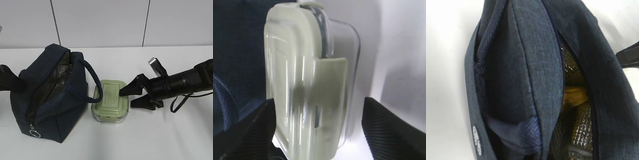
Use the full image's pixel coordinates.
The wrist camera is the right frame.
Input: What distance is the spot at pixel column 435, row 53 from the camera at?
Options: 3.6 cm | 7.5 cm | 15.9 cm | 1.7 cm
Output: 15.9 cm
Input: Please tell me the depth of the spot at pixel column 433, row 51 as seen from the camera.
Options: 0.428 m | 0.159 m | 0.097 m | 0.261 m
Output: 0.159 m
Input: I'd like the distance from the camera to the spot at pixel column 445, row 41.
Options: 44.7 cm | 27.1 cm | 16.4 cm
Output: 16.4 cm
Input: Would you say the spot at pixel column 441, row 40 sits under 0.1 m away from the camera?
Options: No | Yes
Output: No
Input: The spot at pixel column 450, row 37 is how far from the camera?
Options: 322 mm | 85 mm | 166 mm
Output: 166 mm
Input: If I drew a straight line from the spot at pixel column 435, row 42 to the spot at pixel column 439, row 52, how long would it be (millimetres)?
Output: 11 mm
